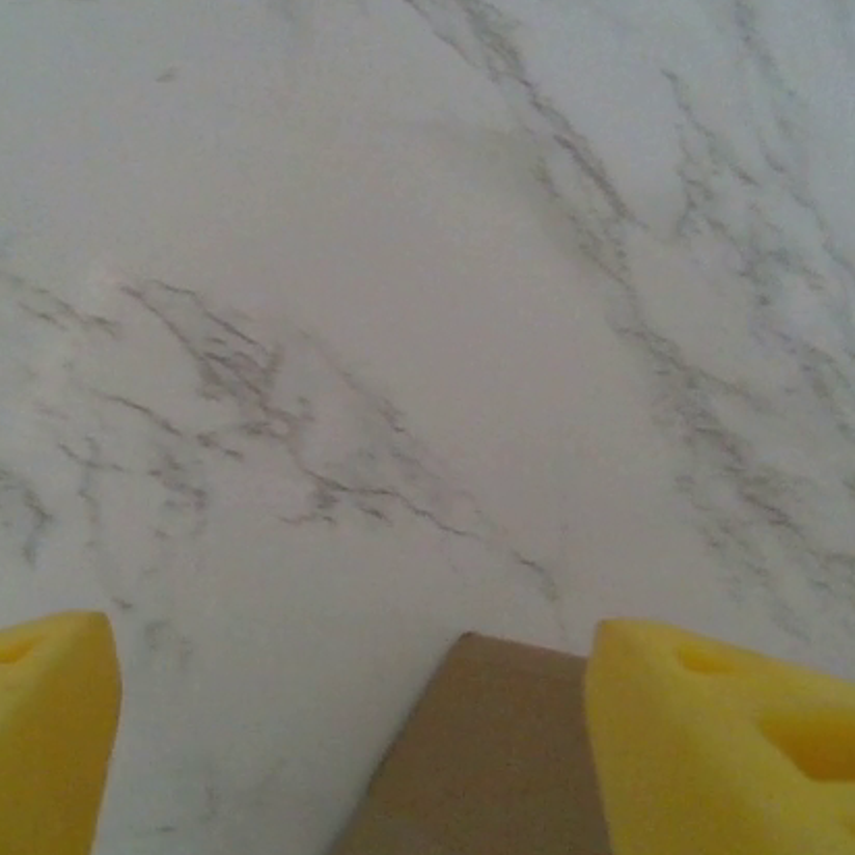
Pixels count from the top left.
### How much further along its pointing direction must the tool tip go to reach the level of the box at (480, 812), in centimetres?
2.8

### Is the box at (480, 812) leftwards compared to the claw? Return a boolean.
False

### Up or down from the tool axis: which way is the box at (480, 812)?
down

